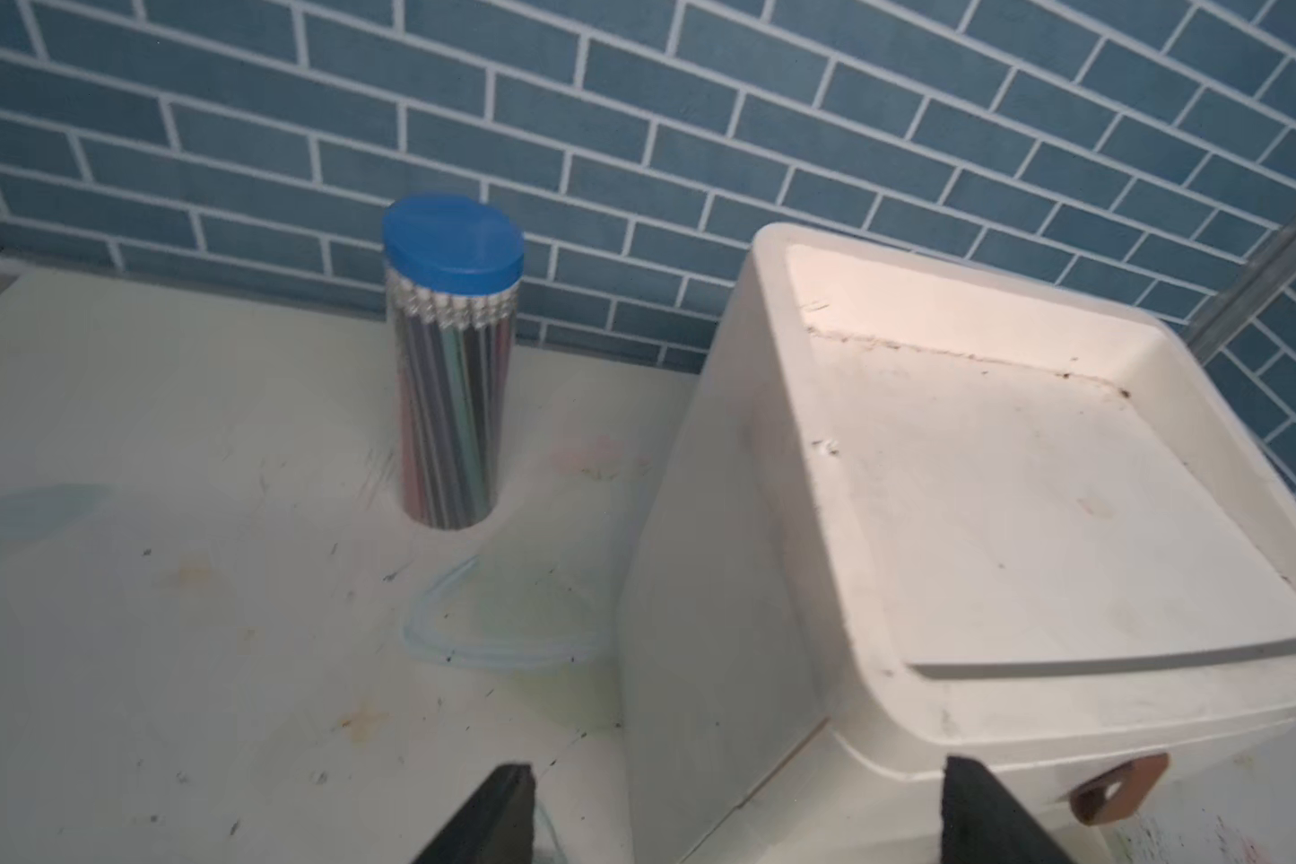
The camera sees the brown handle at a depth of 9 inches.
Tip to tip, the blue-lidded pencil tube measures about 8 inches.
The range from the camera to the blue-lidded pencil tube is 12 inches.
